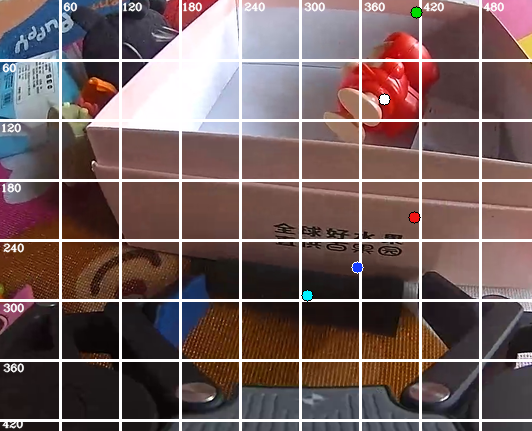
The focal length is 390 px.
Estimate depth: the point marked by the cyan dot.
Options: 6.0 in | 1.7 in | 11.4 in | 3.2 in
6.0 in
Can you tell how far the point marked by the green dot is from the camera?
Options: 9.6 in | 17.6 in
9.6 in
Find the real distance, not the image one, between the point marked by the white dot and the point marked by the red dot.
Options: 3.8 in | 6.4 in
3.8 in
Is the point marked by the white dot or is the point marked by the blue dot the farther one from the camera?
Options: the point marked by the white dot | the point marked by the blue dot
the point marked by the white dot
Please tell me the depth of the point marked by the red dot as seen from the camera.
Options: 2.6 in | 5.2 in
5.2 in
